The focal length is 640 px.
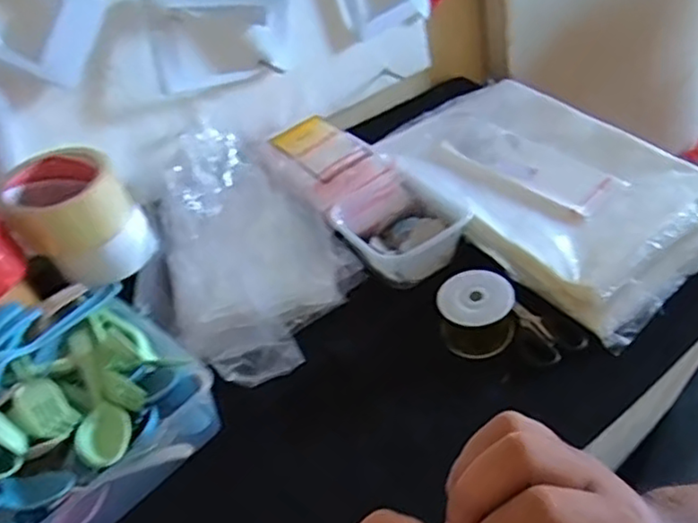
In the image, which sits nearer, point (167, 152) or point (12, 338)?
point (12, 338)

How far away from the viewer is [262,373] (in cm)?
57.3

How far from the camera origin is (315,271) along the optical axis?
2.164 ft

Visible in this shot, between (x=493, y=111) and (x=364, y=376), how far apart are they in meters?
0.404

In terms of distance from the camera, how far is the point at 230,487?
54.5 cm

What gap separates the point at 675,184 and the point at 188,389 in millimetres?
526

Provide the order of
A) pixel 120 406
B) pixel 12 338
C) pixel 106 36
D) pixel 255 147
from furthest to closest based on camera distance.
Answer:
pixel 255 147
pixel 106 36
pixel 12 338
pixel 120 406

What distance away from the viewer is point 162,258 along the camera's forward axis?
0.697 metres

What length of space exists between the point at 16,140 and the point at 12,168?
2.7cm

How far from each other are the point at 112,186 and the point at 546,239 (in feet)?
1.348

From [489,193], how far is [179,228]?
0.324 metres

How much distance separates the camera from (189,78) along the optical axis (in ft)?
2.341

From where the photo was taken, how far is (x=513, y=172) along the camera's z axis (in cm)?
70.6

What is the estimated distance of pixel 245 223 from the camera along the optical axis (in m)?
0.715

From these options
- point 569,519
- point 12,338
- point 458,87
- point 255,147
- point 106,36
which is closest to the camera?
point 569,519

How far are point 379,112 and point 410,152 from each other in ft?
0.696

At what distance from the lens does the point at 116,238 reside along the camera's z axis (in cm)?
65.8

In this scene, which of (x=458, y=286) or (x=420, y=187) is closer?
(x=458, y=286)

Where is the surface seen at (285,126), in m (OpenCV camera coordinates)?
(-0.068, -0.159, 0.825)

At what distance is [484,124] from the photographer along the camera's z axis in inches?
31.39

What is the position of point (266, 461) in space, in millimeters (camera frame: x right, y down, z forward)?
(-67, 172, 562)

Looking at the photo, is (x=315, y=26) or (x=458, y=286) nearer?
(x=458, y=286)

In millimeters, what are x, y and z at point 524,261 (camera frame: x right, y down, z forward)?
(172, 1, 611)
